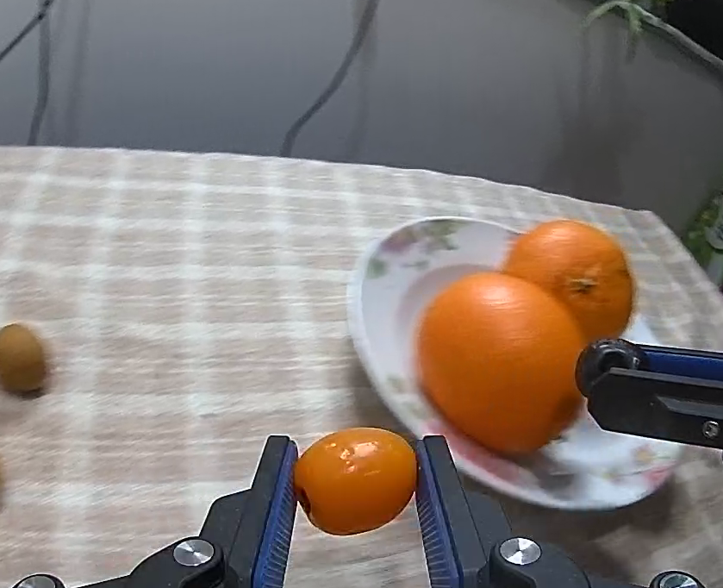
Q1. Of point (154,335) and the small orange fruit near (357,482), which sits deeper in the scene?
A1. Point (154,335)

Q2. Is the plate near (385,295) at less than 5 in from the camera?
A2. No

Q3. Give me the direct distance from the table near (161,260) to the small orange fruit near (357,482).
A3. 7.3 in

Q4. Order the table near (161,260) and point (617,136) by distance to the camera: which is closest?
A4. The table near (161,260)

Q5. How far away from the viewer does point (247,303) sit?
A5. 9.7 in

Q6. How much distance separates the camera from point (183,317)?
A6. 8.9 in

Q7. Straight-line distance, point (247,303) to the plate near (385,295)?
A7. 2.6 in

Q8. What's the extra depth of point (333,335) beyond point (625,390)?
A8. 4.4 in

